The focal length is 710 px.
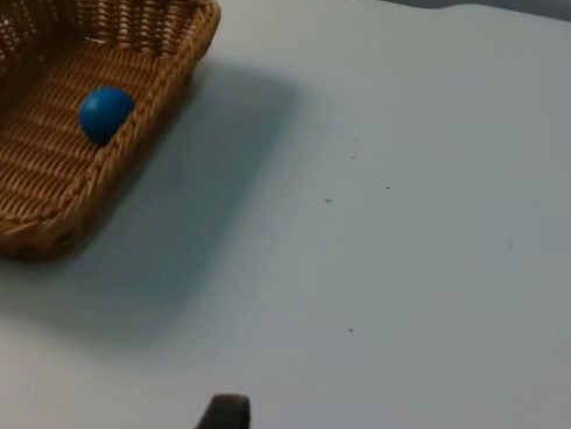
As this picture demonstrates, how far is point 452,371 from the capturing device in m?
0.438

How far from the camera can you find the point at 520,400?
426 mm

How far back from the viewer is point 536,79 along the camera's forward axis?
672 millimetres

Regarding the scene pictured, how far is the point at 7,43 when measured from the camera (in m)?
0.620

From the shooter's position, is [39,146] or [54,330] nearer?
[54,330]

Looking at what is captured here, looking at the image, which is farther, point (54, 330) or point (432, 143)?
point (432, 143)

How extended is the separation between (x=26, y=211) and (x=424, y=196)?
0.977 feet

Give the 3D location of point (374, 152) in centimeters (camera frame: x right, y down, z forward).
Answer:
(7.3, -5.1, 58.5)

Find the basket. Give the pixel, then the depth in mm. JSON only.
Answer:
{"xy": [166, 85], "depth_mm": 549}

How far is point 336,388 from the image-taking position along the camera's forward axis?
0.425 meters

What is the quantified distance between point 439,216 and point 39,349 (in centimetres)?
29.8

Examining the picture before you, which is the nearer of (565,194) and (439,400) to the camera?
(439,400)

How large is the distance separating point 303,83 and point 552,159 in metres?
0.223

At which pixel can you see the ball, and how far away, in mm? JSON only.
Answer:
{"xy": [106, 113], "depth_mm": 557}

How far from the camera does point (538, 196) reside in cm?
55.7

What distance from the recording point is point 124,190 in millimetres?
537

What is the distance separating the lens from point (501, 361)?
44.5 cm

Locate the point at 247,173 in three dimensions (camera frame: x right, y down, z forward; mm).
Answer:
(-30, -32, 559)

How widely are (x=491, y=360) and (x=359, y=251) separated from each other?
11.8 centimetres
